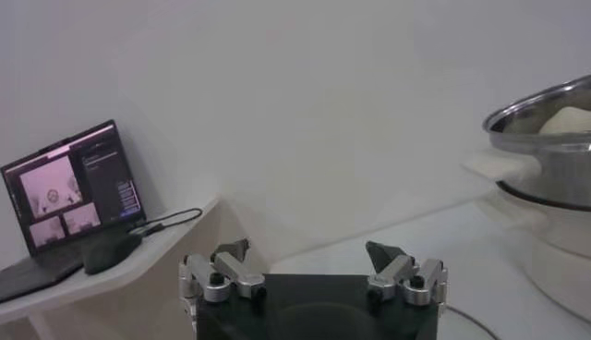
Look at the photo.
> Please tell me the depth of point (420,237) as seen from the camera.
about 608 mm
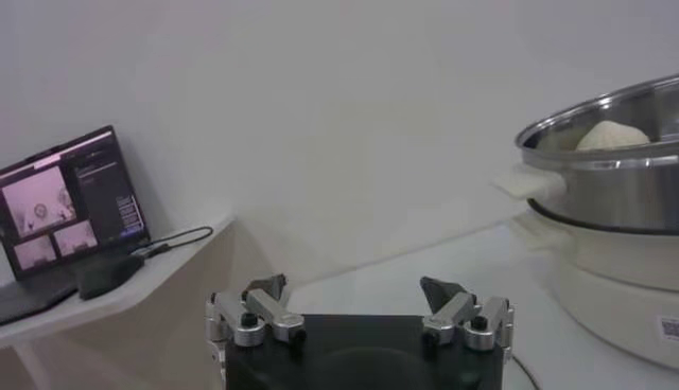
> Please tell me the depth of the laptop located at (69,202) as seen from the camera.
about 739 mm
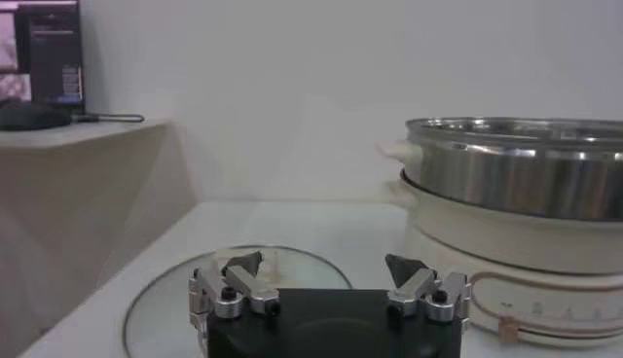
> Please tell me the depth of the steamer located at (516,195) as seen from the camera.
about 301 mm
